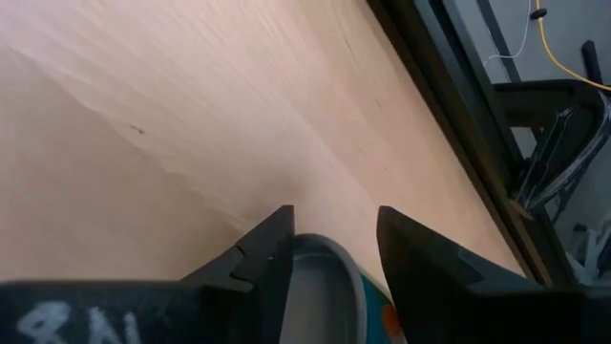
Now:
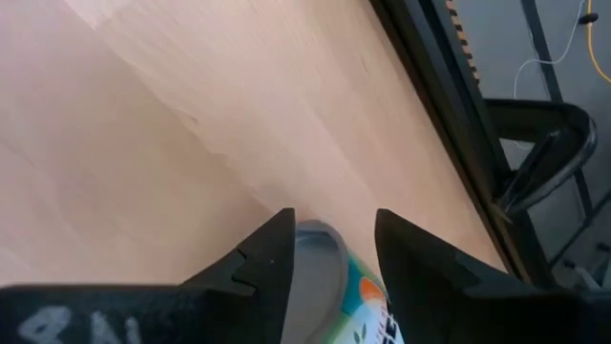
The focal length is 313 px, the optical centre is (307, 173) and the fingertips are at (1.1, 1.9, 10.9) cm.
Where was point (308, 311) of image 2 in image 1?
out of view
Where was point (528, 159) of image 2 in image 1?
[540, 144]
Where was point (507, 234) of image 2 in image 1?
[525, 232]
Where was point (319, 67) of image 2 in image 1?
[295, 51]
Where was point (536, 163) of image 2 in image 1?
[549, 148]
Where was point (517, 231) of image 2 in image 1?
[536, 228]
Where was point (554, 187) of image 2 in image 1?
[576, 173]
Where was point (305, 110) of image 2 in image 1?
[283, 105]
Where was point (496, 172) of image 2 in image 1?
[510, 162]
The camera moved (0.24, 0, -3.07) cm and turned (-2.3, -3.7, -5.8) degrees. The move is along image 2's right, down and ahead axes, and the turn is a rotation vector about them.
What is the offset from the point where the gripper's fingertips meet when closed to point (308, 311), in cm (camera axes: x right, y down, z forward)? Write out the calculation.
Same point in image 1: out of view, so can't triangulate
Estimated depth ≈ 12.7 cm
Right of the camera = (x - centre x) * depth / focal length = (308 - 307) * 12.7 / 313 = 0.0 cm
Down from the camera = (y - centre y) * depth / focal length = (311 - 173) * 12.7 / 313 = 5.6 cm
Offset = (right, down, depth) - fingertips = (0.0, 5.6, 12.7) - (1.1, 1.9, 10.9) = (-1.1, 3.7, 1.8) cm
Between the fingers? no
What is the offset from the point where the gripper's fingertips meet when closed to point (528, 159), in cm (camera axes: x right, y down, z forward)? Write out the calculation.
Same point in image 1: (540, 144)
Lens distortion: small
Corrected for the turn = (540, 144) rotated by (2.3, 3.7, 5.8) degrees = (576, 156)
Disparity in x = 576 - 528 = 48 px
Pixels from centre = 576 - 307 = 269 px
Depth = (focal length * move right - pixels from centre * move ahead) / disparity = (313 * 0.24 - 269 * (-3.07)) / 48 = (75.12 - (-825.83)) / 48 = 900.95 / 48 = 18.8 cm
Right of the camera ≈ 13.5 cm
Down from the camera ≈ -0.9 cm
Offset = (right, down, depth) - fingertips = (13.5, -0.9, 18.8) - (1.1, 1.9, 10.9) = (12.4, -2.8, 7.9) cm
Between the fingers? no
